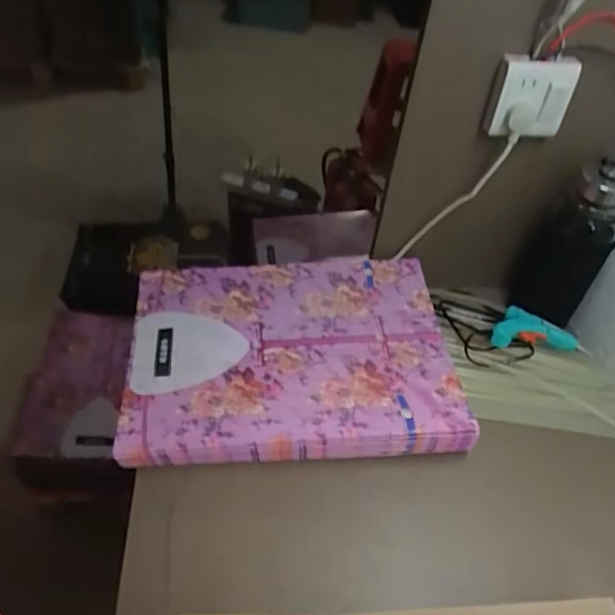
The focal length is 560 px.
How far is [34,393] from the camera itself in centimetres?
125.6

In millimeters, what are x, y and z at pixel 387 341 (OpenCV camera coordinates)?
(102, 44, 710)

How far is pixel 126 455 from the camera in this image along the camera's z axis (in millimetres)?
581

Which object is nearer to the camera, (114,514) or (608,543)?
(608,543)

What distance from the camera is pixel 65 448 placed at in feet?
3.819

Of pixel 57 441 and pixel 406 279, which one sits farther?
pixel 57 441

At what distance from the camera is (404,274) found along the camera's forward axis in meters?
0.797

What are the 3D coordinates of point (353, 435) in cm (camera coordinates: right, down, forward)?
(5.1, 14.0, 61.0)

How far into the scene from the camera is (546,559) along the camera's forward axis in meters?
0.594

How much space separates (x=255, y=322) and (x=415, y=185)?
0.278 meters

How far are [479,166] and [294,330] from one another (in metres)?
0.314

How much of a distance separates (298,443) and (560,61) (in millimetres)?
518

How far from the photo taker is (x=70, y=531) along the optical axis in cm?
128.8

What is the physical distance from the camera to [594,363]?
0.762 m

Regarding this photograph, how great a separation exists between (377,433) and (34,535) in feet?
3.433

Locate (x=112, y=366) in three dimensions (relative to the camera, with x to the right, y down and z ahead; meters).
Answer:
(-0.477, 0.145, 1.366)

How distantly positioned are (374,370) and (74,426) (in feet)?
2.786

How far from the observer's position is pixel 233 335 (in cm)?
71.4

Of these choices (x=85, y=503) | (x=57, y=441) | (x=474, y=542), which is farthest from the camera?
(x=85, y=503)

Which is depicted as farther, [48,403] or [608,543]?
[48,403]

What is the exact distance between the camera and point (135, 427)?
1.997 ft

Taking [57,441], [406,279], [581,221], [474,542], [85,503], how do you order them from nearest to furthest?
[474,542], [581,221], [406,279], [57,441], [85,503]

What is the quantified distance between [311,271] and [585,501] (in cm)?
45.0
